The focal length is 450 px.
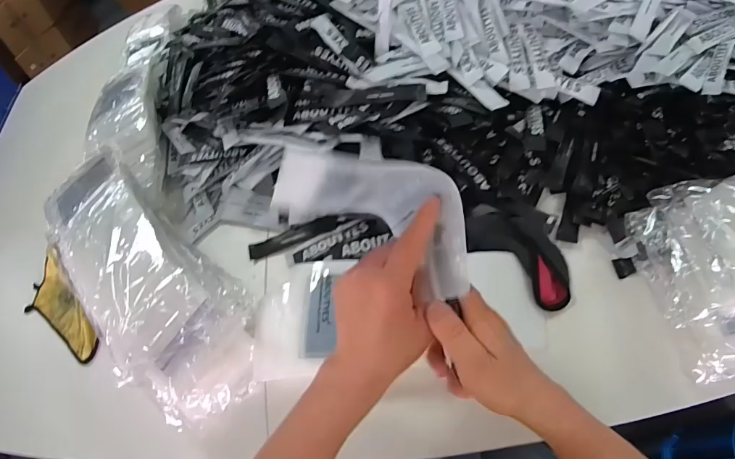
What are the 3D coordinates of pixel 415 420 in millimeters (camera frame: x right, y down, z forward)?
(46, 199, 434)

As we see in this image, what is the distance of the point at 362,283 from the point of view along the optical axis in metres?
0.30

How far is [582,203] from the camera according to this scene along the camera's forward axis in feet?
1.51

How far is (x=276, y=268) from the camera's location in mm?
539

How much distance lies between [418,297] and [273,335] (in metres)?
0.20

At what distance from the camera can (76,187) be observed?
1.611ft

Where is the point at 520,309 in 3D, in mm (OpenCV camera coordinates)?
(153, 80, 424)

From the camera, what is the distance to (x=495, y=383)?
28.0 centimetres

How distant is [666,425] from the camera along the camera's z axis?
24.31 inches

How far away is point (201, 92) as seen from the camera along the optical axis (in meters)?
0.63

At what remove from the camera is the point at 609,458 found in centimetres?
27.9

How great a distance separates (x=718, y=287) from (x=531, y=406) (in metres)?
0.23

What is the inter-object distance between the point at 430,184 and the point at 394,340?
0.12 m

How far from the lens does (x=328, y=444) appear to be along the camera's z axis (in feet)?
0.98

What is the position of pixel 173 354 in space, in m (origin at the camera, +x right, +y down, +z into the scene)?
(-0.198, 0.114, 0.402)
